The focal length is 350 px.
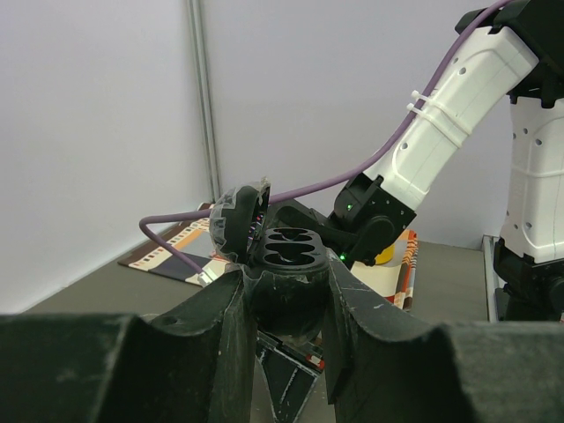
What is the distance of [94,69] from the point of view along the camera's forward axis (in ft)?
2.20

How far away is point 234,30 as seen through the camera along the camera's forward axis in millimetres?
857

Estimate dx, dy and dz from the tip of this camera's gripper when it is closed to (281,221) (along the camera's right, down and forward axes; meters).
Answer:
(-0.006, -0.009, 0.209)

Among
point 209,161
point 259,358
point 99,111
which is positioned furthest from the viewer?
point 209,161

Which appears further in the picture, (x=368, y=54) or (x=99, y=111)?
(x=368, y=54)

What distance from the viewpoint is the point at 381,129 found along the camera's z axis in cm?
79.1

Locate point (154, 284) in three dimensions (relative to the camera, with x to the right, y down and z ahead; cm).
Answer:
(-24.8, 13.5, 64.4)

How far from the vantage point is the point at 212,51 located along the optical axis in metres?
0.90

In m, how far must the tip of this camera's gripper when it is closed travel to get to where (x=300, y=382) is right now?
0.26

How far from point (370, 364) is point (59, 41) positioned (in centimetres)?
76.4

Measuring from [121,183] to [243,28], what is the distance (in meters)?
0.48

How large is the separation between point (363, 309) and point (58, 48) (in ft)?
2.43

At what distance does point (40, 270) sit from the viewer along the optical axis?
0.63 meters

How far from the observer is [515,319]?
0.47 metres

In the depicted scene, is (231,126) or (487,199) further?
(231,126)

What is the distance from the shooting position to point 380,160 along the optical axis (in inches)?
14.36

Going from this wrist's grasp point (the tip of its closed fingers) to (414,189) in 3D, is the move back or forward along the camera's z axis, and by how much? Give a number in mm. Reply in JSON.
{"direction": "forward", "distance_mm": 204}

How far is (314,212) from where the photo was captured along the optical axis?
15.13 inches

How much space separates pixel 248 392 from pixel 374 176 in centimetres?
29.6

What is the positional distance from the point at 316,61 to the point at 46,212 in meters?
0.65

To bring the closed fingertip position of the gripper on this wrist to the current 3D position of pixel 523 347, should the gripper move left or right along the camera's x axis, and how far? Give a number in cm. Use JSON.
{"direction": "right", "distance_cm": 2.2}

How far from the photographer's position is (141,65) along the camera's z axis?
30.16 inches

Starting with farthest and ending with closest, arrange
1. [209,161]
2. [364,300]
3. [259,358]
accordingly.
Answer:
[209,161] → [259,358] → [364,300]

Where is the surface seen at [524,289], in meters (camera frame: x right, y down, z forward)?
(0.300, 0.097, 0.428)

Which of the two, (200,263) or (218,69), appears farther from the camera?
(218,69)

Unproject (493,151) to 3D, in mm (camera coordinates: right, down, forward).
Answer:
(429, -127, 710)

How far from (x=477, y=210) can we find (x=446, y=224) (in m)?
0.07
